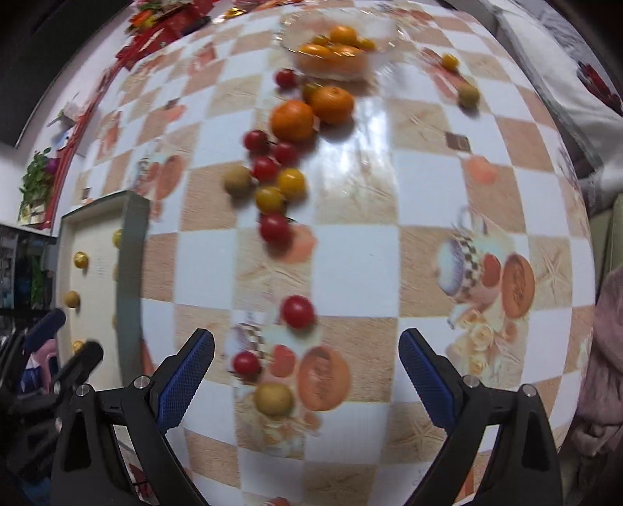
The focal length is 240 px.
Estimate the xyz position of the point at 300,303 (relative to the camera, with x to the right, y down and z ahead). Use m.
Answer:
(-0.003, 0.025, 0.155)

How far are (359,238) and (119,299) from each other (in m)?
0.22

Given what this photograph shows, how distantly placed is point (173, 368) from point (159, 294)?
156mm

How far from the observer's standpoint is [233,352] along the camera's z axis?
0.585ft

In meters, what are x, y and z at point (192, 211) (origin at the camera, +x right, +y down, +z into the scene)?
(-0.105, -0.051, 0.201)

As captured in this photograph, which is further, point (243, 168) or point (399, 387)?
point (243, 168)

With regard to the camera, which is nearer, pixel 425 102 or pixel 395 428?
pixel 395 428

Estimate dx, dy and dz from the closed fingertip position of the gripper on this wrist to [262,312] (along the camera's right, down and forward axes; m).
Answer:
(-0.034, -0.001, 0.048)

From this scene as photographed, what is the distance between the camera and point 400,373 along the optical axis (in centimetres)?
15.2

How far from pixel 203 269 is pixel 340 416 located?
0.536 ft

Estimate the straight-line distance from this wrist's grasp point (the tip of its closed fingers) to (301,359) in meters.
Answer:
0.05

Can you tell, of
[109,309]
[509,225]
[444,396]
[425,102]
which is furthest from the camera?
[109,309]

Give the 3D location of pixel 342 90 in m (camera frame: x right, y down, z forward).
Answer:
(0.030, -0.144, 0.157)

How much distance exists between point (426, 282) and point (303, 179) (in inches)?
4.58

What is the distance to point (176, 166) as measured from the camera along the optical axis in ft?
0.70

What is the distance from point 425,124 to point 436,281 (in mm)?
140

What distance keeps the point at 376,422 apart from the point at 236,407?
115 mm

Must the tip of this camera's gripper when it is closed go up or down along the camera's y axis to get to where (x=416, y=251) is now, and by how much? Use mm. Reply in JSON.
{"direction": "up", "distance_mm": 47}

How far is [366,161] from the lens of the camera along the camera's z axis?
175mm

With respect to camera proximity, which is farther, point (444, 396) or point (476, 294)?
point (476, 294)

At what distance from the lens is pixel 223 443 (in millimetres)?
171

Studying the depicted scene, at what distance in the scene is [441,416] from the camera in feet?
0.20

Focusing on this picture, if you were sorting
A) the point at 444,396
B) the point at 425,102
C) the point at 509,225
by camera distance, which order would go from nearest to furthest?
the point at 444,396 → the point at 509,225 → the point at 425,102

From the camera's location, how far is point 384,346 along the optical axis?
0.16m

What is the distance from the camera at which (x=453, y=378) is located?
66 millimetres

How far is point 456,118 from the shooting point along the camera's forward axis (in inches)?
6.39

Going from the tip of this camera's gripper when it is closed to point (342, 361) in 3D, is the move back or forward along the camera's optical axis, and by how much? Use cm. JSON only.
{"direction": "forward", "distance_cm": 3.3}
